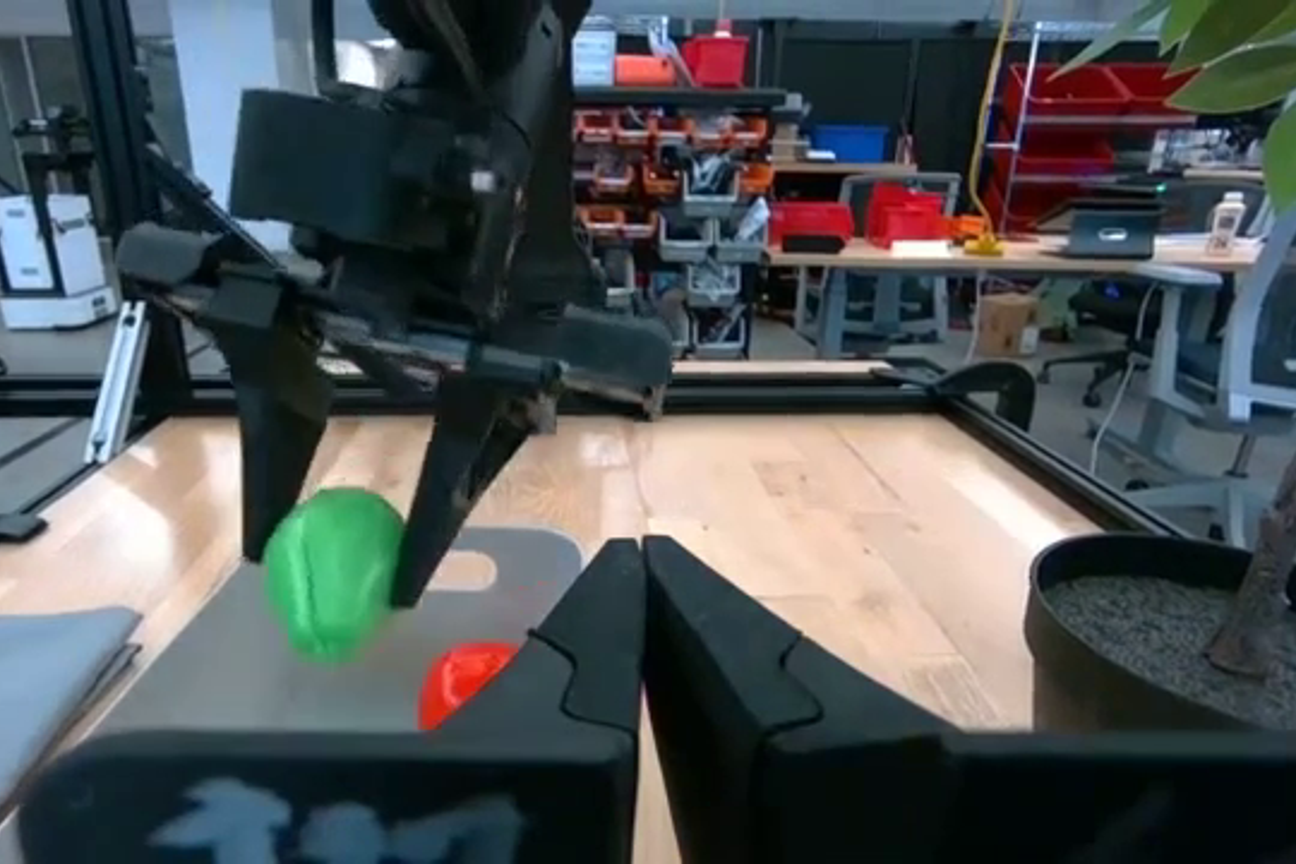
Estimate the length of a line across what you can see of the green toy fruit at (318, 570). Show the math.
Real span ≈ 3.7 cm
Edge pixels: (265, 560), (390, 584)
Span in pixels = √((390 - 265)² + (584 - 560)²) = 127 px
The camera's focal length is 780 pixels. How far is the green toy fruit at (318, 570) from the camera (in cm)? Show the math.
Distance from the camera = focal length × real span / span in pixels = 780 × 3.7 / 127 = 22.7 cm
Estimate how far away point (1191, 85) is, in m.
0.226
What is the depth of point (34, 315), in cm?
357.6
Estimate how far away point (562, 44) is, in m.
0.301
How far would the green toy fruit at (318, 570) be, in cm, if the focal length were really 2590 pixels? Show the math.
Distance from the camera = focal length × real span / span in pixels = 2590 × 3.7 / 127 = 75.5 cm
